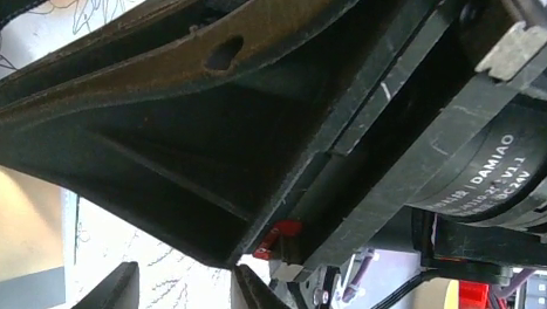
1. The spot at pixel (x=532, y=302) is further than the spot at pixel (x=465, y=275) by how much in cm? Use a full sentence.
Along the optical axis, the spot at pixel (x=532, y=302) is offset behind the spot at pixel (x=465, y=275) by 367.0 centimetres.
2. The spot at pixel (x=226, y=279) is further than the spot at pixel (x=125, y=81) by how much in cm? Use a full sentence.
Along the optical axis, the spot at pixel (x=226, y=279) is offset behind the spot at pixel (x=125, y=81) by 16.5 centimetres.
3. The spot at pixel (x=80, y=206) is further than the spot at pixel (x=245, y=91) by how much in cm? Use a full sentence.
Along the optical axis, the spot at pixel (x=80, y=206) is offset behind the spot at pixel (x=245, y=91) by 6.5 centimetres.
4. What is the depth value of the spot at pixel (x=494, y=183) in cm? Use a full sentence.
The distance between the lens and the spot at pixel (x=494, y=183) is 12.9 centimetres.
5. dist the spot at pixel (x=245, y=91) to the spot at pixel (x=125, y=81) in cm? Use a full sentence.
The direct distance between the spot at pixel (x=245, y=91) and the spot at pixel (x=125, y=81) works out to 2.8 centimetres.
